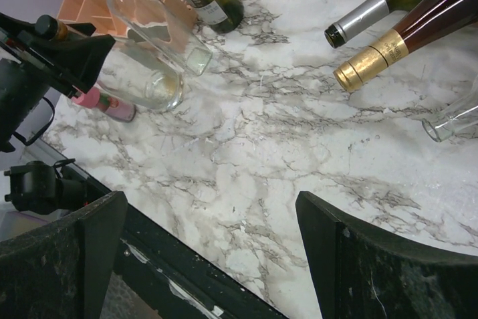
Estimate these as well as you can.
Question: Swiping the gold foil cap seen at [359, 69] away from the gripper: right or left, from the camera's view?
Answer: right

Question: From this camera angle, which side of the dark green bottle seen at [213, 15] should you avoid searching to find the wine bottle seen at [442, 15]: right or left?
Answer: left

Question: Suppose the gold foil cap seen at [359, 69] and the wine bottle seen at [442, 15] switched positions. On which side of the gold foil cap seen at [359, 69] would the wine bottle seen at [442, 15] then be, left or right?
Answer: left

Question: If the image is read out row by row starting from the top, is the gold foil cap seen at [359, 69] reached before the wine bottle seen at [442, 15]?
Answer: no

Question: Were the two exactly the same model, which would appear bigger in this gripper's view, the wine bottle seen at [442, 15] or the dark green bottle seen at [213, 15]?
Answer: the wine bottle

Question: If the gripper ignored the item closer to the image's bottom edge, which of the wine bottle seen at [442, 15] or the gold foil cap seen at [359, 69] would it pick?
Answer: the wine bottle

